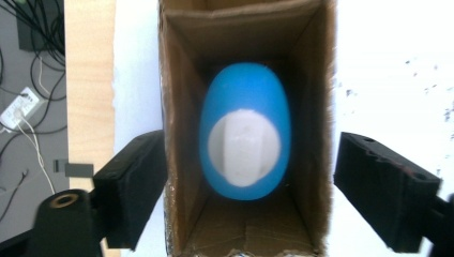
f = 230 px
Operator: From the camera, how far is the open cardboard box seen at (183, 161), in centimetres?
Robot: Around 15.4 centimetres.
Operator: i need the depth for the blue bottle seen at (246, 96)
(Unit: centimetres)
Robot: Around 11.5 centimetres.
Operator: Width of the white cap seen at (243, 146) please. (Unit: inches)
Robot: Around 1.2 inches.
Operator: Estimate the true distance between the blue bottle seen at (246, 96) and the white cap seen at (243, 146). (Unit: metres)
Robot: Around 0.028 metres.
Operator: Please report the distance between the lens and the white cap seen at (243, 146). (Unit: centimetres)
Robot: Around 10.1 centimetres.
